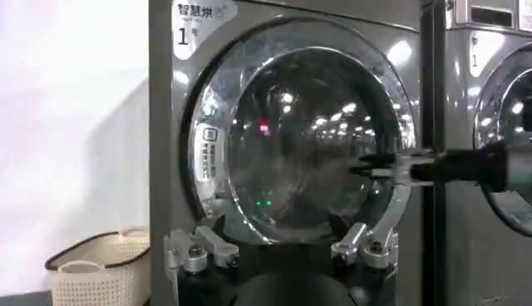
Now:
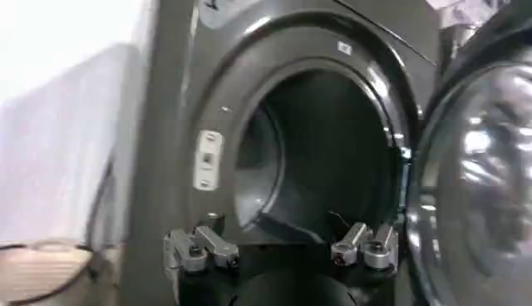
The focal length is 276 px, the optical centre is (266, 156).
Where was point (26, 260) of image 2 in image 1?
[117, 243]
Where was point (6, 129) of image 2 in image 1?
[92, 151]
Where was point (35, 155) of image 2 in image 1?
[113, 167]
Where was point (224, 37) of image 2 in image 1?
[196, 62]
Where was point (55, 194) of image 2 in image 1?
[130, 195]
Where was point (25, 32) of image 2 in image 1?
[93, 78]
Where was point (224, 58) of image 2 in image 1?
[197, 79]
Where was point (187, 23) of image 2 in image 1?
[167, 61]
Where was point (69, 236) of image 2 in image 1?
[145, 225]
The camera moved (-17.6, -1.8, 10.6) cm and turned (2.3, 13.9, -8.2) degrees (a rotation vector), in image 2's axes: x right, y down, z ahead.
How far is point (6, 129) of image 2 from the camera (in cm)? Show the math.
Match in image 1: (92, 151)
Lens distortion: small
With the camera's turn undone = (92, 151) rotated by (-2.3, -13.9, 8.2) degrees = (-18, 127)
Parallax in x = -18 − 6 = -24 px
Pixels from centre = -18 − 266 = -284 px
Depth = (focal length × move right − pixels from centre × move ahead) ÷ parallax = (276 × (-17.6) − (-284) × 10.6) ÷ (-24) = (-4857.6 − (-3010.4)) ÷ (-24) = -1847.2 ÷ (-24) = 77.0 cm
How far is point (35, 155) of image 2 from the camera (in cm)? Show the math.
Match in image 1: (113, 167)
Lens distortion: small
With the camera's turn undone = (113, 167) rotated by (-2.3, -13.9, 8.2) degrees = (9, 150)
Parallax in x = 9 − 35 = -26 px
Pixels from centre = 9 − 266 = -257 px
Depth = (focal length × move right − pixels from centre × move ahead) ÷ parallax = (276 × (-17.6) − (-257) × 10.6) ÷ (-26) = (-4857.6 − (-2724.2)) ÷ (-26) = -2133.4 ÷ (-26) = 82.1 cm
